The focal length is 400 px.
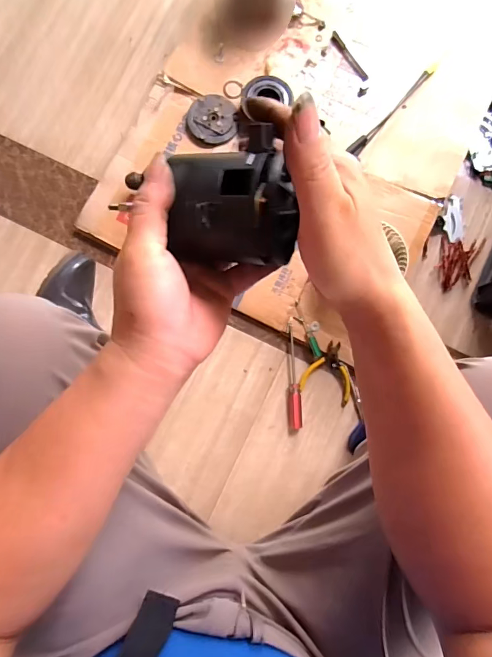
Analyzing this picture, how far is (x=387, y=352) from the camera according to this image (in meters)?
0.236

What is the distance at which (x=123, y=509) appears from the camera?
358 millimetres

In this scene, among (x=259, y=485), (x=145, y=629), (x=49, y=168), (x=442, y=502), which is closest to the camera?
(x=442, y=502)

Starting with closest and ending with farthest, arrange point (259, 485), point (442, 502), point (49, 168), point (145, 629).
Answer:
point (442, 502), point (145, 629), point (259, 485), point (49, 168)

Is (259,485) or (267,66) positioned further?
(267,66)

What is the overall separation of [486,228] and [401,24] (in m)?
0.475

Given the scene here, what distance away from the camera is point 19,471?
0.242 m

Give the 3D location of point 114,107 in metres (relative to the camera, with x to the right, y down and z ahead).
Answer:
(-0.283, -0.476, 0.850)

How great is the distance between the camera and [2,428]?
287 millimetres

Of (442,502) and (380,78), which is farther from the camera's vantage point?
(380,78)

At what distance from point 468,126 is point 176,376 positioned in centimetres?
85.2

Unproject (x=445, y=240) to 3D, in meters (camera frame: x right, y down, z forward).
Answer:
(0.406, -0.180, 0.806)

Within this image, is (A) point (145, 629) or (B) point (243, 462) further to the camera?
(B) point (243, 462)

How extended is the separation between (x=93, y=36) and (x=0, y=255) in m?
0.521

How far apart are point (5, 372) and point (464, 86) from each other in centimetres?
97.0

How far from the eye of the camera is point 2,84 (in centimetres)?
86.9

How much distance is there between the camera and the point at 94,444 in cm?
24.4

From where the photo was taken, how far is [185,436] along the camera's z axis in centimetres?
76.4

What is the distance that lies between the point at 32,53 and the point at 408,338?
3.455ft

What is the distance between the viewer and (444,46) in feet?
2.733

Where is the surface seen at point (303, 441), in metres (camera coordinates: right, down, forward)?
(0.111, 0.215, 0.754)

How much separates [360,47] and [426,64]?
14.3cm

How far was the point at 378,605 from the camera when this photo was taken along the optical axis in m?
0.324
